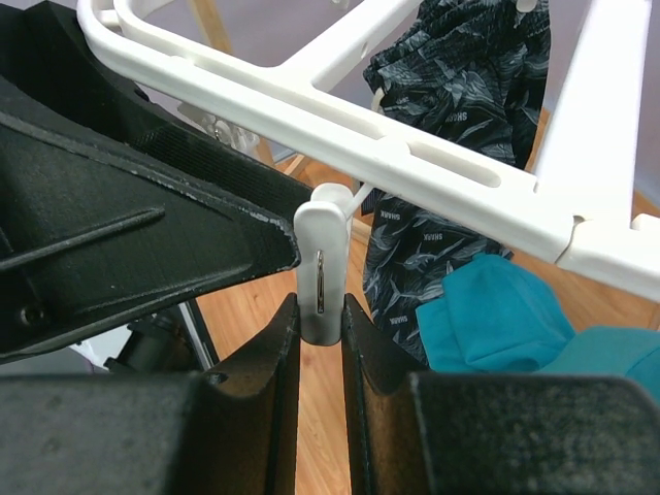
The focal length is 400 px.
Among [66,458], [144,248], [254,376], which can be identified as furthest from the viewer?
[144,248]

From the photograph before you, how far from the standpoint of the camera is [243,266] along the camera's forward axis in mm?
96

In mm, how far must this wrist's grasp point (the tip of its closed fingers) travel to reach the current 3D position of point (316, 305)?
24

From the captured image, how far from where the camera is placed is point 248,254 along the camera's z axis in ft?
0.313

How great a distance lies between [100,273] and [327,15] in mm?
623

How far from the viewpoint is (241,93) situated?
0.373 feet

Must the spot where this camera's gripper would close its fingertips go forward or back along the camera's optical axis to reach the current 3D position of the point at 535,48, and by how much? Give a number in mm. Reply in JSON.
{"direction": "forward", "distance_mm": 202}

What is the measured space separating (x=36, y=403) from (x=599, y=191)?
0.412ft

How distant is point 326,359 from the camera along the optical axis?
0.576 metres

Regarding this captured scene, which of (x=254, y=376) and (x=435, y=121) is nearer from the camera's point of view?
(x=254, y=376)

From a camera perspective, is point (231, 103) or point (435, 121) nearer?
point (231, 103)

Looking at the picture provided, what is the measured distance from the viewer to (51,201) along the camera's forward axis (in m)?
0.093

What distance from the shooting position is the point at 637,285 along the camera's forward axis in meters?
0.096

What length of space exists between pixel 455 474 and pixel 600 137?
5.04 inches

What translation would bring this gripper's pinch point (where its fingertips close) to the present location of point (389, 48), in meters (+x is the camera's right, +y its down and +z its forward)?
(0.064, -0.214, 0.242)

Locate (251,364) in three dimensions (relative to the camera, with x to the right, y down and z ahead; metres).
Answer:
(-0.015, 0.024, 0.079)

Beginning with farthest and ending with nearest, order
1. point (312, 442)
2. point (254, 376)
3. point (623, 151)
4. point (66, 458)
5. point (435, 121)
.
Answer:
point (312, 442), point (435, 121), point (623, 151), point (254, 376), point (66, 458)

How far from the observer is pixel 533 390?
0.109 ft

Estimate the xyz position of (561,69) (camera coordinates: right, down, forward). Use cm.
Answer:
(40.1, -29.9, 67.0)

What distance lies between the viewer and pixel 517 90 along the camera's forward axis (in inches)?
15.17

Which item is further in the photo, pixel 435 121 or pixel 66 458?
pixel 435 121

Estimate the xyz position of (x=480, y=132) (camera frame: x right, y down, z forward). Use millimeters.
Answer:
(161, -118, 414)

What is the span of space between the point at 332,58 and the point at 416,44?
0.942 ft

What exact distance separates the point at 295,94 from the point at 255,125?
1.4 centimetres

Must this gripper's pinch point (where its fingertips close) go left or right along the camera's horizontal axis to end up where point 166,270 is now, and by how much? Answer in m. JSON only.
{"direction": "left", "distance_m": 0.038}

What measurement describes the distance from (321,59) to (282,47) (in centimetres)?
55.3

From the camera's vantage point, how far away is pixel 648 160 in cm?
60.4
